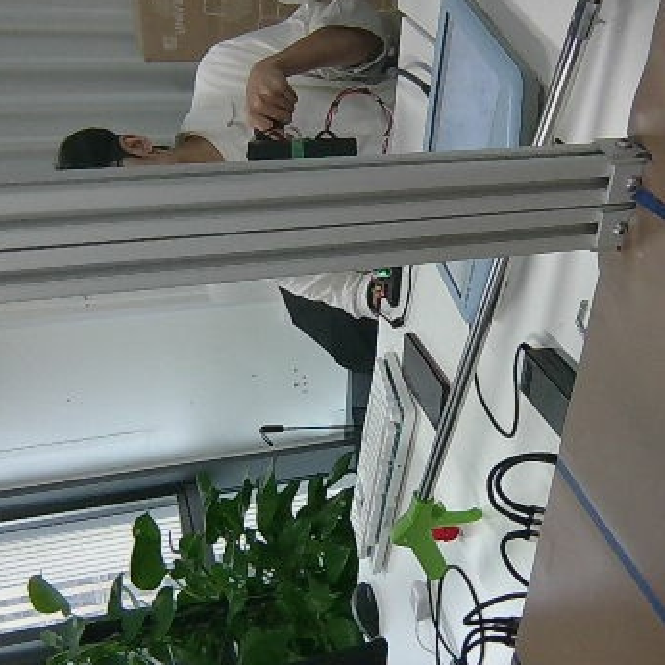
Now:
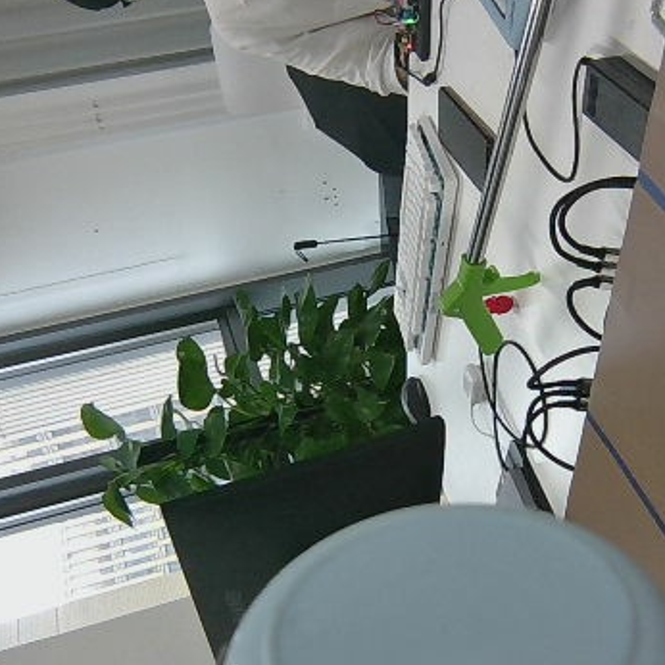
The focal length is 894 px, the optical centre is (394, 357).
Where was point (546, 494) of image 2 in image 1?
out of view
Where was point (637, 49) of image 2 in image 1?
[565, 345]
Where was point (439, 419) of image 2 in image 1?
[383, 640]
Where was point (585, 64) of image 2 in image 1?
[524, 349]
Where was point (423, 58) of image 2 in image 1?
[393, 304]
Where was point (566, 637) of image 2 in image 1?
out of view
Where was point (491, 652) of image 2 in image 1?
out of view
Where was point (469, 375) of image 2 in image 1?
[416, 591]
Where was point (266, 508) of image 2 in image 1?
out of view
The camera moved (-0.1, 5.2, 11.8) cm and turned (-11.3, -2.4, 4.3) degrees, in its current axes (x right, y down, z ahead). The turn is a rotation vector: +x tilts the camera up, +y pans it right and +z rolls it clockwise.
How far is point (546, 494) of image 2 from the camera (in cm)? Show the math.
Match in image 1: out of view, so can't triangulate
Estimated depth ≈ 110.9 cm
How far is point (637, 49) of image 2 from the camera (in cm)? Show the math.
Match in image 1: (565, 345)
Lens distortion: small
Without the rotation = (565, 345) rotated by (11.3, 2.4, -4.3) degrees = (601, 150)
Shift in y = 150 − 49 = 101 px
Pixels from centre = 150 − 357 = -207 px
Depth = (focal length × move down − pixels from centre × move ahead) / shift = (894 × 5.2 − (-207) × 11.8) / 101 = (4648.8 − (-2442.6)) / 101 = 7091.4 / 101 = 70.2 cm
